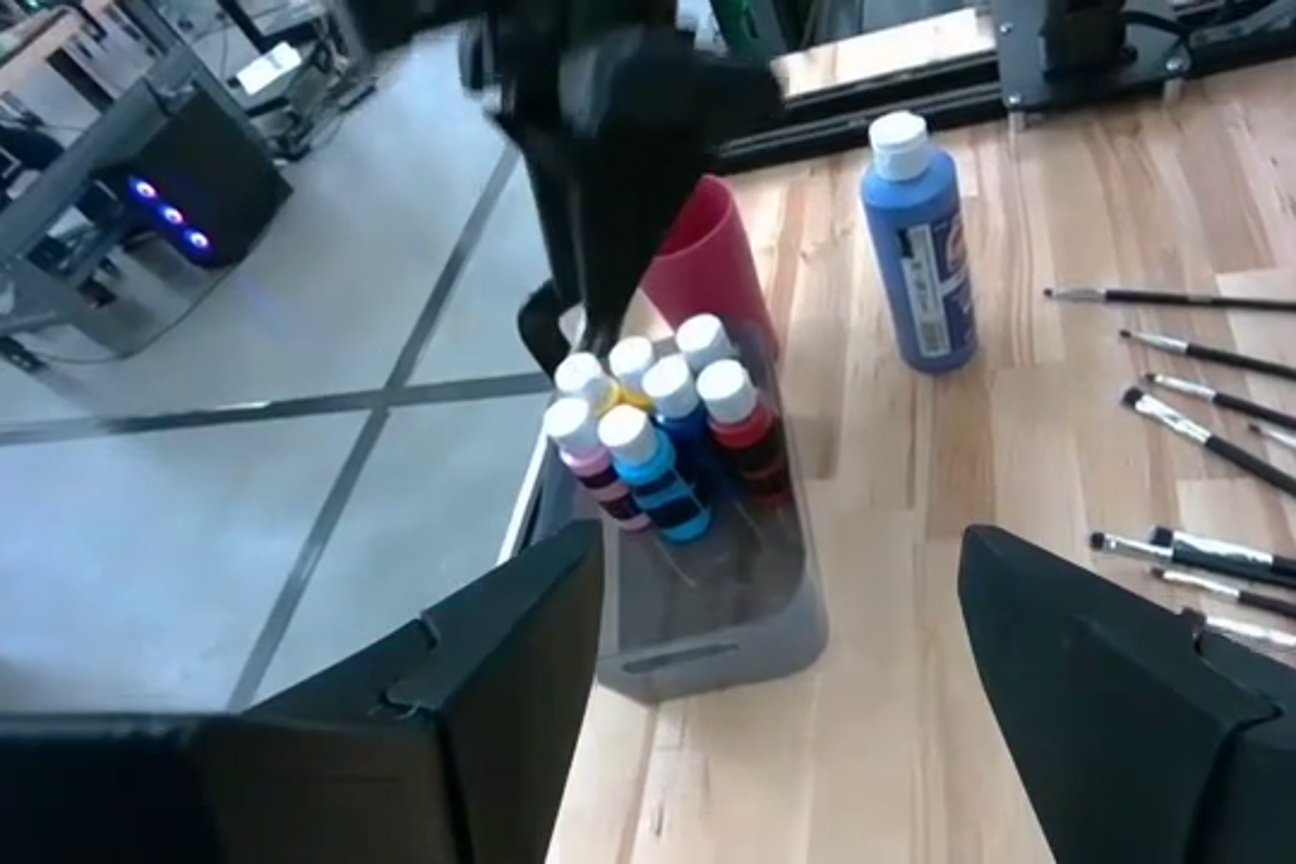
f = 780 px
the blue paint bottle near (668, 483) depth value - 43.8 cm.
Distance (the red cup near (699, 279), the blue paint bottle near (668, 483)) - 12.0 cm.
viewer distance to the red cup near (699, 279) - 45.4 cm.
